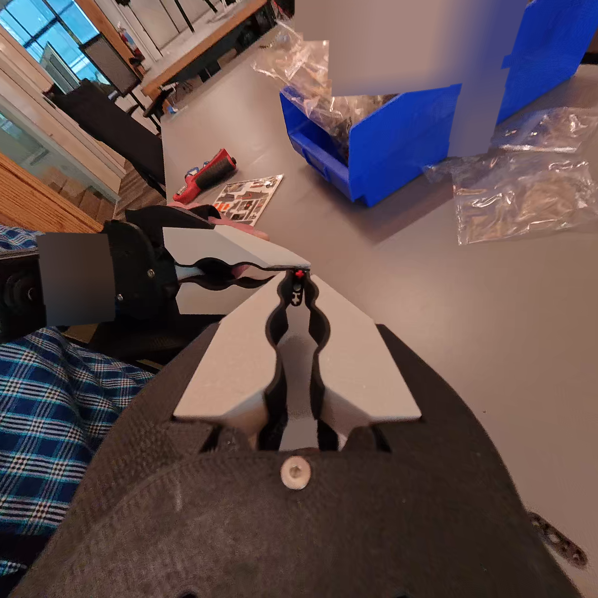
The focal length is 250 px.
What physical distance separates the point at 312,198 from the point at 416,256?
190 millimetres

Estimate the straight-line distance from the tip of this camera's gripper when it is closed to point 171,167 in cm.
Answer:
81.8

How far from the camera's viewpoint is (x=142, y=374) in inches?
11.44

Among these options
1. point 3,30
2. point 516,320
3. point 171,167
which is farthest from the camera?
point 3,30

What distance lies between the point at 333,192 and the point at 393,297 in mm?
199

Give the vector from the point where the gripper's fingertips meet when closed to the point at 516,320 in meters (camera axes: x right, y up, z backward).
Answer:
(0.161, -0.031, -0.034)

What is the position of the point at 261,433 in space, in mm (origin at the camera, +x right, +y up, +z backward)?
(-33, -117, -218)

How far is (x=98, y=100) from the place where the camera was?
0.847 metres

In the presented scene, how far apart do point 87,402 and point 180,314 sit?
126mm

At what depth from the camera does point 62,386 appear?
205 millimetres

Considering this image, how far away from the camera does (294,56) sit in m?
0.293

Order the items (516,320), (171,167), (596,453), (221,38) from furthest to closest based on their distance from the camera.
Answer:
1. (221,38)
2. (171,167)
3. (516,320)
4. (596,453)

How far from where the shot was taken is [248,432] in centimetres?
7.0

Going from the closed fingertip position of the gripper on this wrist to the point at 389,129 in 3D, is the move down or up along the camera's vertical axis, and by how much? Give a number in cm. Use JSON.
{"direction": "up", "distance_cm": 14.6}

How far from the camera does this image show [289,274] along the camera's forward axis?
0.128 m

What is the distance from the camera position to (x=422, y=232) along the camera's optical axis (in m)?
0.261

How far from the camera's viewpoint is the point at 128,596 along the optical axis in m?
0.036

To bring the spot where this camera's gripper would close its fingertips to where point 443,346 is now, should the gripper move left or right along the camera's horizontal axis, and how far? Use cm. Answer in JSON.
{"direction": "right", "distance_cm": 11.4}

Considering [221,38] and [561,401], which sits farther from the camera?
[221,38]

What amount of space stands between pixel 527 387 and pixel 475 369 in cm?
2.9

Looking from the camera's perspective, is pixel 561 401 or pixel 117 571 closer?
pixel 117 571

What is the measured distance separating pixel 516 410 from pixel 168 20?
7098 millimetres

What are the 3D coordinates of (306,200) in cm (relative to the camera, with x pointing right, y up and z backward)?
(1.2, 14.8, -37.6)

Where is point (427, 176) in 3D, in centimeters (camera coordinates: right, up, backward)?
(14.6, 14.0, -28.5)

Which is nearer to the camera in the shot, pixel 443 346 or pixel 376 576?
pixel 376 576

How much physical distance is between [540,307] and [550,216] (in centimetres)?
9.0

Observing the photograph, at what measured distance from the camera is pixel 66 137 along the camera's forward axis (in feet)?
11.223
